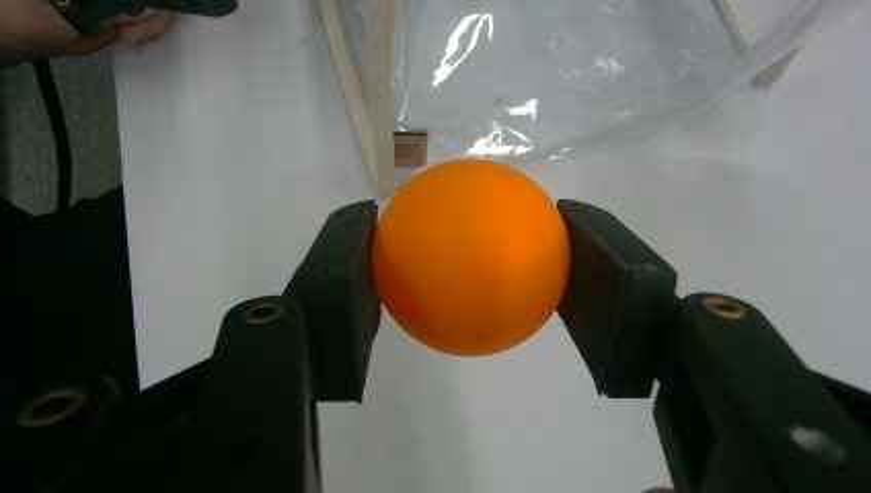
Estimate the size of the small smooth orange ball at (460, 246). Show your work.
Physical size ≈ 4.1 cm
Opposite edges: (402, 188), (539, 325)
Size in pixels = √((539 − 402)² + (325 − 188)²) = 194 px
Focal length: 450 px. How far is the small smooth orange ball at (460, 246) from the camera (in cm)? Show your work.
Depth = focal length × physical size ÷ size in pixels = 450 × 4.1 ÷ 194 = 9.5 cm
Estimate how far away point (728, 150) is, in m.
0.26
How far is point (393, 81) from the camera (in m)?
0.18
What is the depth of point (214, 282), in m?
0.27
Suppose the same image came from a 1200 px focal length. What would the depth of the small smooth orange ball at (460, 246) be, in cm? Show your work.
Depth = focal length × physical size ÷ size in pixels = 1200 × 4.1 ÷ 194 = 25.4 cm
